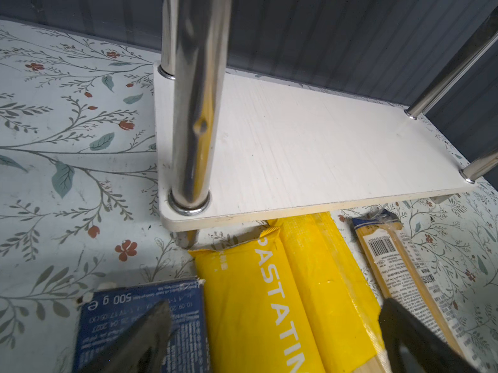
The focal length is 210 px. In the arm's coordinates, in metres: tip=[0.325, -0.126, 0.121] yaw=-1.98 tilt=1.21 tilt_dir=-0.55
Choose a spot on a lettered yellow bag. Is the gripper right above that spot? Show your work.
Lettered yellow bag: pixel (251, 312)
Going straight down, the gripper lands at: (236, 339)
Gap right in the picture ≈ 0.009 m
Gap up in the picture ≈ 0.017 m
Picture right, in the arm's axes = (cos(yaw), sin(yaw)) = (cos(-1.98), sin(-1.98)) = (-0.398, -0.917)
Picture up, in the arm's axes = (-sin(yaw), cos(yaw)) = (0.917, -0.398)
Move = gap right * picture right + gap up * picture up = 0.009 * (-0.398, -0.917) + 0.017 * (0.917, -0.398) = (0.012, -0.015) m
Target = tip + move = (0.325, -0.126) + (0.012, -0.015) = (0.337, -0.141) m
Length of the move = sqrt(0.012^2 + (-0.015)^2) = 0.019 m
Lined up (within 0.02 m)? 0.019 < 0.02, so yes
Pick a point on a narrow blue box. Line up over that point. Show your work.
Narrow blue box: pixel (142, 305)
Going straight down, the gripper lands at: (236, 339)
Gap right in the picture ≈ -0.066 m
Gap up in the picture ≈ 0.014 m
Picture right, in the arm's axes = (cos(yaw), sin(yaw)) = (cos(-1.98), sin(-1.98)) = (-0.398, -0.917)
Picture up, in the arm's axes = (-sin(yaw), cos(yaw)) = (0.917, -0.398)
Move = gap right * picture right + gap up * picture up = -0.066 * (-0.398, -0.917) + 0.014 * (0.917, -0.398) = (0.039, 0.055) m
Target = tip + move = (0.325, -0.126) + (0.039, 0.055) = (0.364, -0.071) m
Length of the move = sqrt(0.039^2 + 0.055^2) = 0.067 m
Already lined up (within 0.02 m)? 0.067 >= 0.02, so no
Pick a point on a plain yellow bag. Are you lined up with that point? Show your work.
Plain yellow bag: pixel (327, 278)
Going straight down, the gripper lands at: (236, 339)
Gap right in the picture ≈ 0.083 m
Gap up in the picture ≈ 0.050 m
Picture right, in the arm's axes = (cos(yaw), sin(yaw)) = (cos(-1.98), sin(-1.98)) = (-0.398, -0.917)
Picture up, in the arm's axes = (-sin(yaw), cos(yaw)) = (0.917, -0.398)
Move = gap right * picture right + gap up * picture up = 0.083 * (-0.398, -0.917) + 0.050 * (0.917, -0.398) = (0.013, -0.096) m
Target = tip + move = (0.325, -0.126) + (0.013, -0.096) = (0.338, -0.222) m
Length of the move = sqrt(0.013^2 + (-0.096)^2) = 0.097 m
Lined up (within 0.02 m)? 0.097 >= 0.02, so no
